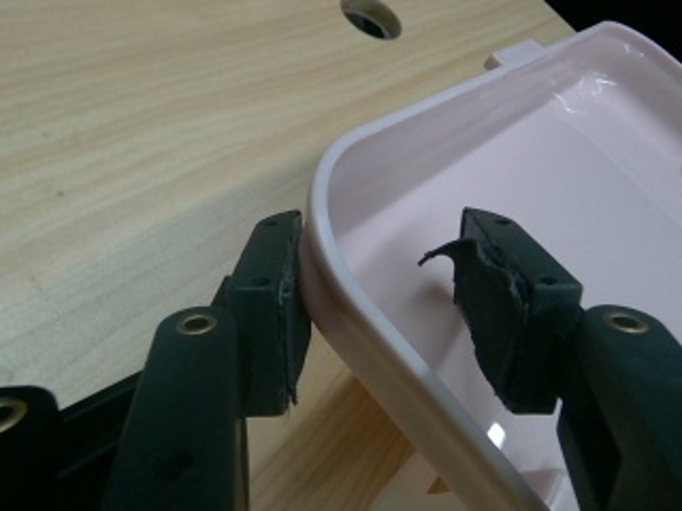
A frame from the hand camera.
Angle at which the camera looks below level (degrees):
54
